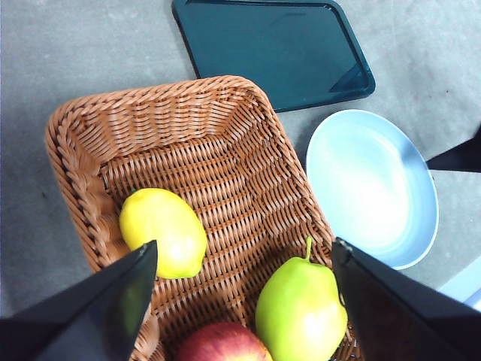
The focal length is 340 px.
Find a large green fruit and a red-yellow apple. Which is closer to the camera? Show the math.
Large green fruit: at (301, 311), depth ~ 26.6 cm
Red-yellow apple: at (222, 347), depth ~ 23.4 cm
Comparison: 23.4 < 26.6
Answer: red-yellow apple
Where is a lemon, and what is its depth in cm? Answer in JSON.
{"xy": [163, 232], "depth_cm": 25.3}
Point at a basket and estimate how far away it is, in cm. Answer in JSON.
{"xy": [68, 150], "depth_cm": 24.7}
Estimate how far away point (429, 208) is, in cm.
45.3
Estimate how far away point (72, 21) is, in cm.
34.8
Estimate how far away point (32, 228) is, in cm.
27.7
